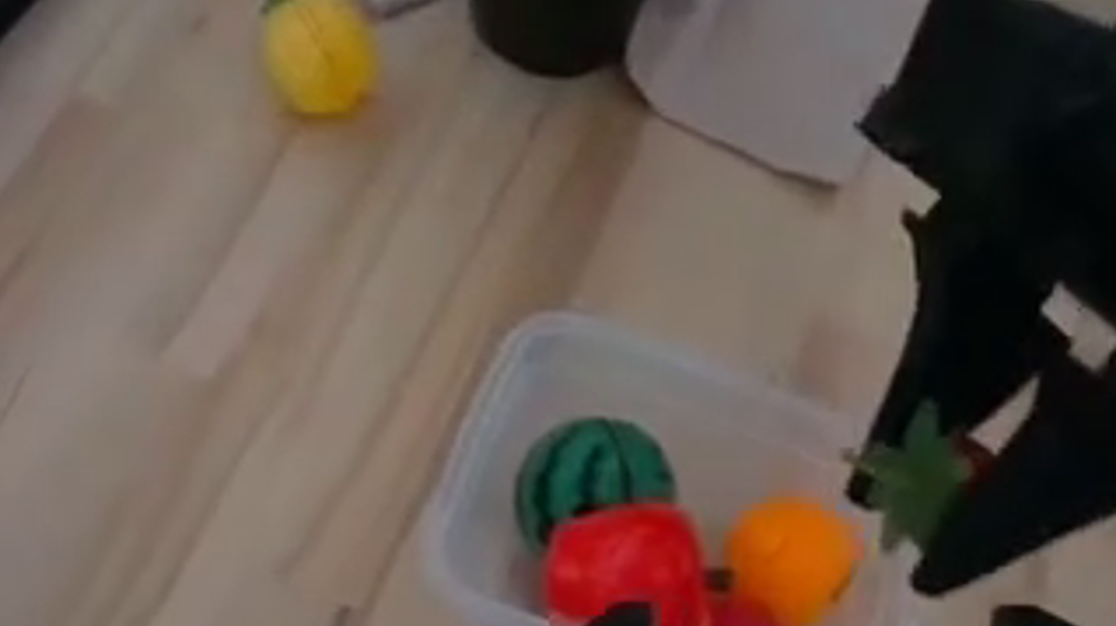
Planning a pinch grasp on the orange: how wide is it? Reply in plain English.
Just about 0.051 m.
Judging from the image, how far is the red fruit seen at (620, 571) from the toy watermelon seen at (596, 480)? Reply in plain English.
Approximately 0.049 m.
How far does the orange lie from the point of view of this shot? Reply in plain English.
Approximately 0.440 m.
